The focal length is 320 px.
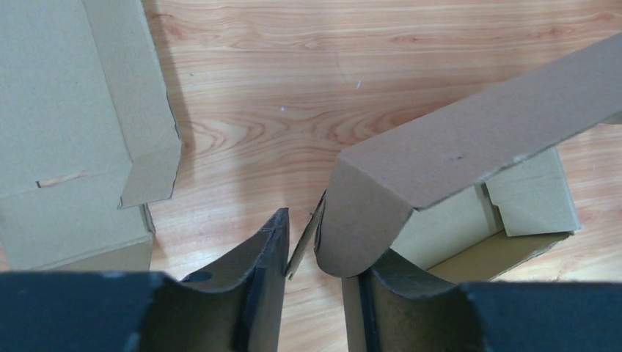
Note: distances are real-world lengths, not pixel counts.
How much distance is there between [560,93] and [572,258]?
0.961 ft

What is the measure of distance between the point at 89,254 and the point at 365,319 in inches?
8.63

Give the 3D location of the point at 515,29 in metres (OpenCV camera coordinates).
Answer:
(0.180, -0.135, 0.284)

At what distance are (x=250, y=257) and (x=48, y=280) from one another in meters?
0.058

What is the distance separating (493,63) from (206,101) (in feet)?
0.809

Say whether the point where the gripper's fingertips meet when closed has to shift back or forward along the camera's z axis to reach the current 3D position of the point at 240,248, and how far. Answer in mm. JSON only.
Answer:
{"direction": "back", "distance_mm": 54}

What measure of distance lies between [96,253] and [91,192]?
4.2cm

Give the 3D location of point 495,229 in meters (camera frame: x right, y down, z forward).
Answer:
(0.162, 0.045, 0.285)

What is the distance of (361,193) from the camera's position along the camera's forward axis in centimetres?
8.1

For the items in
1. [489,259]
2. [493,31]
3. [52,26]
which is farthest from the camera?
[493,31]

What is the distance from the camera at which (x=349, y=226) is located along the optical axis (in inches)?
3.46

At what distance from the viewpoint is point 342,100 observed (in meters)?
0.251

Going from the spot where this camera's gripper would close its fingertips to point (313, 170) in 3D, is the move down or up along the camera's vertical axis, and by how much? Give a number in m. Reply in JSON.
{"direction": "up", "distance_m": 0.024}

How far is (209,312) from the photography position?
0.045m

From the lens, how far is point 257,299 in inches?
2.58

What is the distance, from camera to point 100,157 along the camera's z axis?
214 mm

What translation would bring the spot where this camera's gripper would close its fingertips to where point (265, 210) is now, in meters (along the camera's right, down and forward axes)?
(-0.037, 0.006, 0.091)

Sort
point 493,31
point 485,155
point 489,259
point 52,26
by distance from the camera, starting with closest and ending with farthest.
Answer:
point 485,155, point 52,26, point 489,259, point 493,31

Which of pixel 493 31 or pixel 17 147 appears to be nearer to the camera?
pixel 17 147

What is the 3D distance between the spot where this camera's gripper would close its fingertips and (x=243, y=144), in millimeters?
110

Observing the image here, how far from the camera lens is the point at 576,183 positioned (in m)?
0.303

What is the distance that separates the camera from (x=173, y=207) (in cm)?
22.6

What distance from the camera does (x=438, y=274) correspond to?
259mm

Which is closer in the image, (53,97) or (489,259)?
(53,97)

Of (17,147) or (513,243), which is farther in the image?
(513,243)

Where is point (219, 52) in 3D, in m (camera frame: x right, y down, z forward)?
(-0.071, -0.092, 0.230)

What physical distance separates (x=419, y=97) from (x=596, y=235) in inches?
9.17
